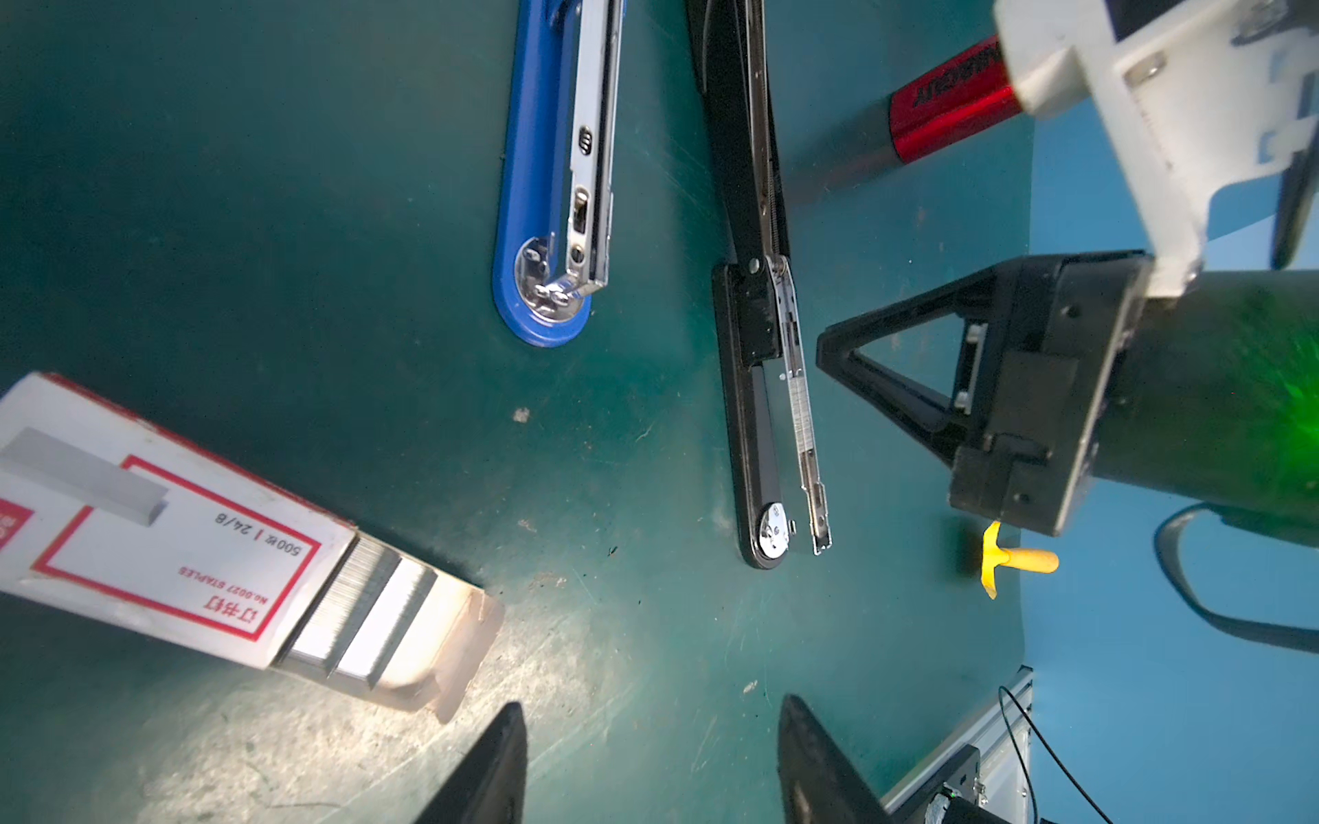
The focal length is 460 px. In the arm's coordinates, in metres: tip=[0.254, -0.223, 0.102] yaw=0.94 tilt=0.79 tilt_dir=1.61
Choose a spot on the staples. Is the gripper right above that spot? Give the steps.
Staples: at (163, 527)
Where the gripper would land: (498, 604)
Gap right in the picture ≈ -0.079 m
Gap up in the picture ≈ 0.034 m
Picture right, in the arm's axes = (cos(yaw), sin(yaw)) = (cos(0.94), sin(0.94)) = (0.590, 0.808)
Picture up, in the arm's axes = (-sin(yaw), cos(yaw)) = (-0.808, 0.590)
Move = gap right · picture right + gap up · picture up = -0.079 · (0.590, 0.808) + 0.034 · (-0.808, 0.590) = (-0.074, -0.044) m
Target = tip + move = (0.254, -0.223) + (-0.074, -0.044) = (0.180, -0.267) m
Distance to move = √((-0.074)² + (-0.044)²) = 0.086 m
Lined up (within 0.02 m)? 0.086 ≥ 0.02, so no
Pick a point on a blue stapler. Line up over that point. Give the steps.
Blue stapler: at (550, 179)
Where the gripper would land: (498, 604)
Gap right in the picture ≈ 0.018 m
Gap up in the picture ≈ 0.138 m
Picture right, in the arm's axes = (cos(yaw), sin(yaw)) = (cos(0.94), sin(0.94)) = (0.590, 0.808)
Picture up, in the arm's axes = (-sin(yaw), cos(yaw)) = (-0.808, 0.590)
Move = gap right · picture right + gap up · picture up = 0.018 · (0.590, 0.808) + 0.138 · (-0.808, 0.590) = (-0.101, 0.096) m
Target = tip + move = (0.254, -0.223) + (-0.101, 0.096) = (0.153, -0.127) m
Distance to move = √((-0.101)² + 0.096²) = 0.139 m
Already lined up (within 0.02 m)? 0.139 ≥ 0.02, so no
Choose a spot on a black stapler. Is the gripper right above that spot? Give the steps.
Black stapler: at (760, 399)
Where the gripper would land: (498, 604)
Gap right in the picture ≈ 0.139 m
Gap up in the picture ≈ 0.071 m
Picture right, in the arm's axes = (cos(yaw), sin(yaw)) = (cos(0.94), sin(0.94)) = (0.590, 0.808)
Picture up, in the arm's axes = (-sin(yaw), cos(yaw)) = (-0.808, 0.590)
Move = gap right · picture right + gap up · picture up = 0.139 · (0.590, 0.808) + 0.071 · (-0.808, 0.590) = (0.025, 0.154) m
Target = tip + move = (0.254, -0.223) + (0.025, 0.154) = (0.279, -0.069) m
Distance to move = √(0.025² + 0.154²) = 0.156 m
Lined up (within 0.02 m)? 0.156 ≥ 0.02, so no
